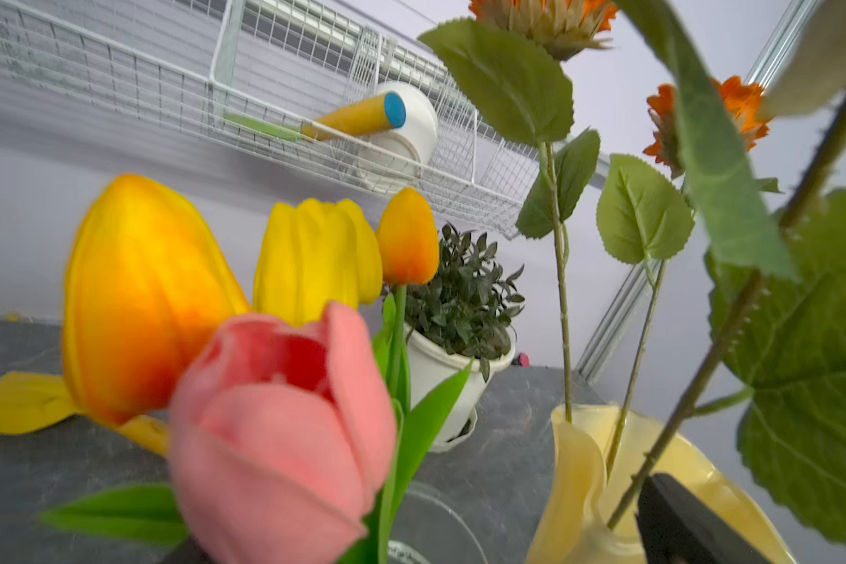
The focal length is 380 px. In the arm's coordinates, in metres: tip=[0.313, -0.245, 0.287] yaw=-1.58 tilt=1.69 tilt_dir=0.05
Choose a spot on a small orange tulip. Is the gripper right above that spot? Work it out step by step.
Small orange tulip: at (407, 239)
Going straight down, the gripper lands at: (455, 494)
Gap right in the image ≈ -0.035 m
Gap up in the image ≈ 0.102 m
Image right, in the arm's axes = (cos(yaw), sin(yaw)) = (cos(-1.58), sin(-1.58)) = (-0.009, -1.000)
Image up, in the arm's axes = (-sin(yaw), cos(yaw)) = (1.000, -0.009)
Move = gap right × image right + gap up × image up = -0.035 × (-0.009, -1.000) + 0.102 × (1.000, -0.009) = (0.102, 0.034) m
New position = tip + move = (0.313, -0.245) + (0.102, 0.034) = (0.415, -0.211) m
Length of the move = √(0.102² + 0.034²) = 0.108 m
Lined up (within 0.02 m)? 0.108 ≥ 0.02, so no
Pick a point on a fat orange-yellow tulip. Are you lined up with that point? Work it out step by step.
Fat orange-yellow tulip: at (143, 296)
Going straight down, the gripper lands at: (455, 494)
Gap right in the image ≈ -0.071 m
Gap up in the image ≈ -0.012 m (as if seen from straight overhead; perspective puts the point's pixel above the landing spot)
Image right, in the arm's axes = (cos(yaw), sin(yaw)) = (cos(-1.58), sin(-1.58)) = (-0.009, -1.000)
Image up, in the arm's axes = (-sin(yaw), cos(yaw)) = (1.000, -0.009)
Move = gap right × image right + gap up × image up = -0.071 × (-0.009, -1.000) + (-0.012) × (1.000, -0.009) = (-0.011, 0.071) m
New position = tip + move = (0.313, -0.245) + (-0.011, 0.071) = (0.302, -0.174) m
Length of the move = √((-0.011)² + 0.071²) = 0.072 m
Lined up (within 0.02 m)? 0.072 ≥ 0.02, so no
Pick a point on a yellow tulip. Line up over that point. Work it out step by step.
Yellow tulip: at (313, 261)
Going straight down, the gripper lands at: (455, 494)
Gap right in the image ≈ -0.057 m
Gap up in the image ≈ 0.037 m
Image right, in the arm's axes = (cos(yaw), sin(yaw)) = (cos(-1.58), sin(-1.58)) = (-0.009, -1.000)
Image up, in the arm's axes = (-sin(yaw), cos(yaw)) = (1.000, -0.009)
Move = gap right × image right + gap up × image up = -0.057 × (-0.009, -1.000) + 0.037 × (1.000, -0.009) = (0.038, 0.057) m
New position = tip + move = (0.313, -0.245) + (0.038, 0.057) = (0.351, -0.188) m
Length of the move = √(0.038² + 0.057²) = 0.069 m
Lined up to begin with (within 0.02 m)? 0.069 ≥ 0.02, so no
